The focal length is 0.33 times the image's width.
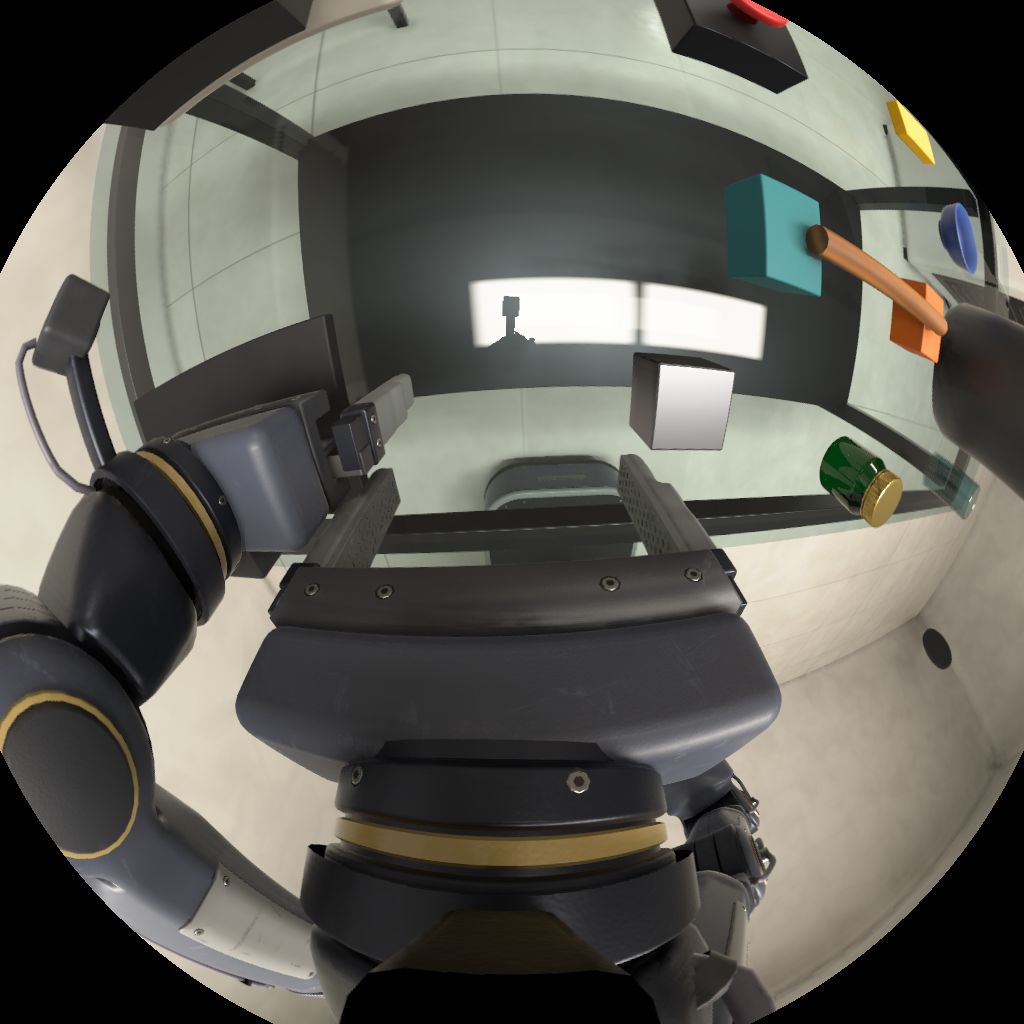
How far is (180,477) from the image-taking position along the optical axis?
2.77 inches

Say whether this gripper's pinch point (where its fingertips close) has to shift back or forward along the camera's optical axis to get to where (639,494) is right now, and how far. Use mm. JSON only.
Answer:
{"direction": "back", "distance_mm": 31}

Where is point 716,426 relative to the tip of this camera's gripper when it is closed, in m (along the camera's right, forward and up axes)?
(0.144, 0.038, 0.042)

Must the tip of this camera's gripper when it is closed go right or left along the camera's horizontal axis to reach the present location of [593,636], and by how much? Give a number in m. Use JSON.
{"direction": "right", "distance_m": 0.018}

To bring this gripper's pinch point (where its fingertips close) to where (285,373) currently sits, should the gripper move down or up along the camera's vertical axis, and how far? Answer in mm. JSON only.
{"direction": "up", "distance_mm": 91}

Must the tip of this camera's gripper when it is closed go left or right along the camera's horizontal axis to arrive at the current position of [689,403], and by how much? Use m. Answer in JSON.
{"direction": "right", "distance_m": 0.118}

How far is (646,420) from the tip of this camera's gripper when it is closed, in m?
0.12

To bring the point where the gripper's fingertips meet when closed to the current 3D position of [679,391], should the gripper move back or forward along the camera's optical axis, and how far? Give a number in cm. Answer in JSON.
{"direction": "forward", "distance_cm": 2.6}

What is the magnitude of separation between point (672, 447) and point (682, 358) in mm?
67

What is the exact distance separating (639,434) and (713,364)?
0.251 feet

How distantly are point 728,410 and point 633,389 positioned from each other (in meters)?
0.07

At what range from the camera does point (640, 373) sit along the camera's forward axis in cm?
21.3

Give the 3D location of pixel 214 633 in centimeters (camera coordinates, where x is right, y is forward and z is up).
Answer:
(-132.6, 103.7, -54.2)

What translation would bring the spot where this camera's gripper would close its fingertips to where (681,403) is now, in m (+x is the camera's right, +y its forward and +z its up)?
(0.112, 0.031, 0.053)

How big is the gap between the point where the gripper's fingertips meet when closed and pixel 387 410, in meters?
0.07

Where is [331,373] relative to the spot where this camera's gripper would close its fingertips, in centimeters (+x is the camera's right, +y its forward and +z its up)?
(-13.1, 5.0, 8.6)

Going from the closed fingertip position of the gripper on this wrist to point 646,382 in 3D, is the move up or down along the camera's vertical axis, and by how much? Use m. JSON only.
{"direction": "up", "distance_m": 0.070}

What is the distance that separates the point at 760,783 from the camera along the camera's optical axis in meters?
1.69

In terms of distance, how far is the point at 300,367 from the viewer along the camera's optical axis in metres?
0.21

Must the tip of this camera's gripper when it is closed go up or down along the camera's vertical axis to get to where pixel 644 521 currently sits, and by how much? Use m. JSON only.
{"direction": "down", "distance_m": 0.020}
